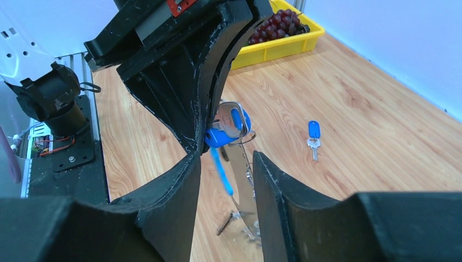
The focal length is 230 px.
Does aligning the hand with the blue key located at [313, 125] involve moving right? yes
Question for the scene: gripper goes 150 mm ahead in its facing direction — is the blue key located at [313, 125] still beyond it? yes
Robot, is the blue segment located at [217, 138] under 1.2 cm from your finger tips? no
